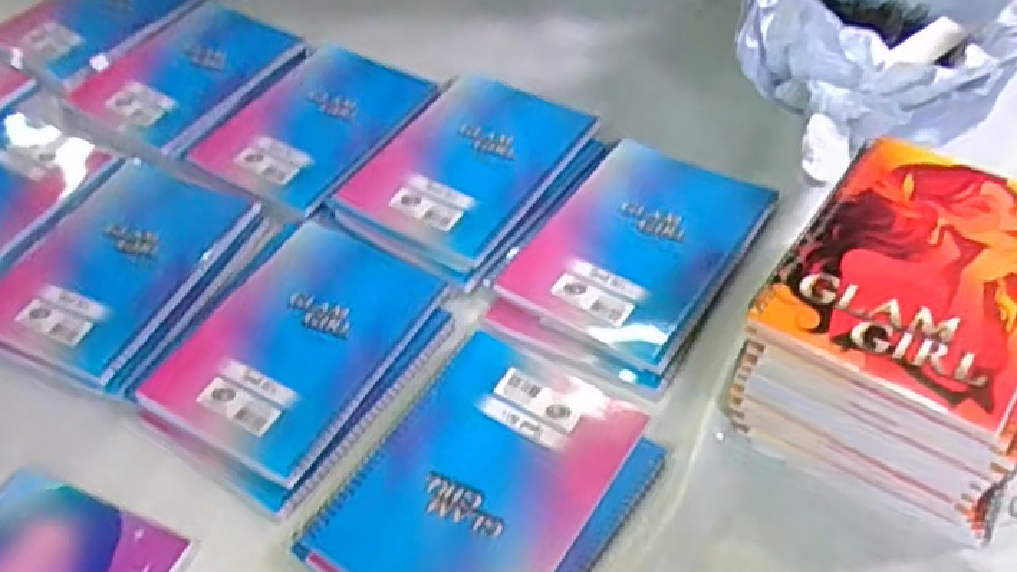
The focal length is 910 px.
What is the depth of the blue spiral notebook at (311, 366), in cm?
68.3
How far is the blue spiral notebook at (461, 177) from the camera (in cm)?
78.7
